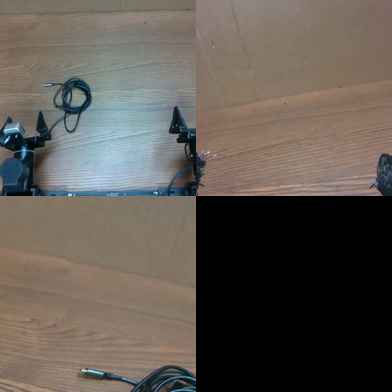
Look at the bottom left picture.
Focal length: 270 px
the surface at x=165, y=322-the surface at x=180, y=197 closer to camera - the surface at x=165, y=322
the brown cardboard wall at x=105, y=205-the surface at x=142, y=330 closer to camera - the surface at x=142, y=330
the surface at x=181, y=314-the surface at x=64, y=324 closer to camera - the surface at x=64, y=324
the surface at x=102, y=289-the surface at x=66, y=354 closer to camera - the surface at x=66, y=354
